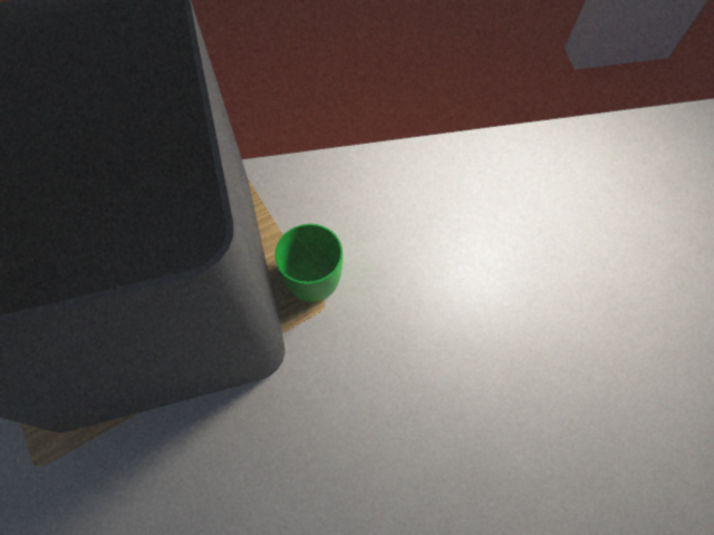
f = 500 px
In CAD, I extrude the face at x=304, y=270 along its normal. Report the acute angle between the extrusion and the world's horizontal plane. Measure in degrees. 90
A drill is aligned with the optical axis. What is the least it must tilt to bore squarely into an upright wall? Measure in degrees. 64
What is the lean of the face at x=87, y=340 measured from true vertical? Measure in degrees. 0
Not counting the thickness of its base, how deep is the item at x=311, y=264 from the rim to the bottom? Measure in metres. 0.069
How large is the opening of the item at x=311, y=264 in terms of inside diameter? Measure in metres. 0.080
